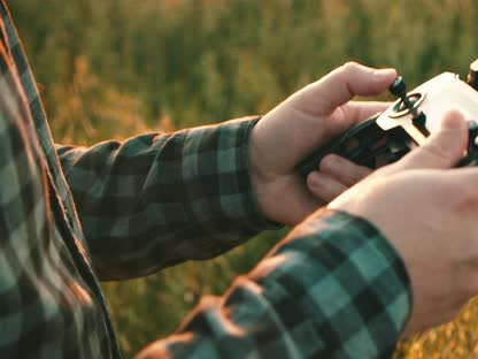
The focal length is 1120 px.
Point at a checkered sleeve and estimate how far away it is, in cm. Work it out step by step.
Position in the image: (162, 197)
Opposite edges: (79, 215), (247, 178)
Size in the image = √((247 − 79)² + (215 − 178)²) = 172 px
Physical size ≈ 12.0 cm
Distance = focal length × physical size / size in the image = 1120 × 12.0 / 172 = 78.1 cm
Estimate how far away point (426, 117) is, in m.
0.716
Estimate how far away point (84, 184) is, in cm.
78.0
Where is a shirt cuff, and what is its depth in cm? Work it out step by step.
Position in the image: (222, 176)
Opposite edges: (211, 125), (231, 224)
Size in the image = √((231 − 211)² + (224 − 125)²) = 101 px
Physical size ≈ 7.1 cm
Distance = focal length × physical size / size in the image = 1120 × 7.1 / 101 = 78.7 cm
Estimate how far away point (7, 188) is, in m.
0.577
